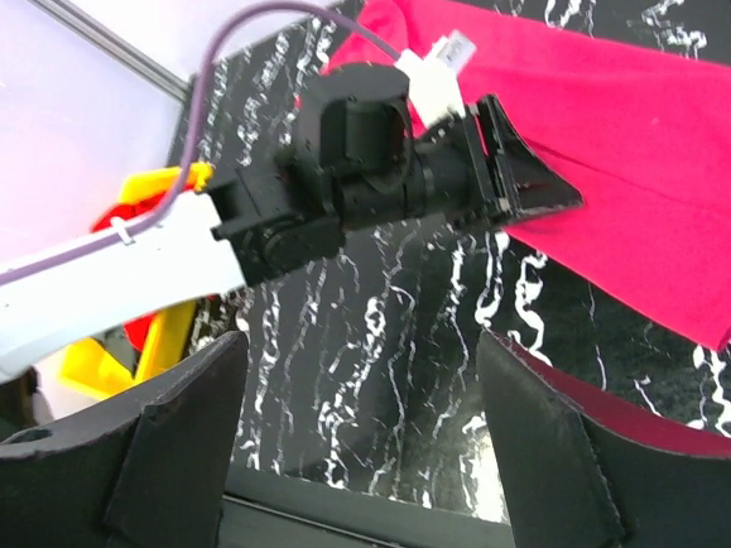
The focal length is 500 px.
**Question:** What distance separates the point at <691, 27> from the camera in centimeters?
**Answer:** 44.3

**Question:** Could you estimate how far the point at <143, 246> is from the camera in centimeters?
**Answer:** 31.7

**Question:** What's nearer the camera in this picture, the point at <474, 400> or the point at <145, 493>?
**Answer:** point at <145, 493>

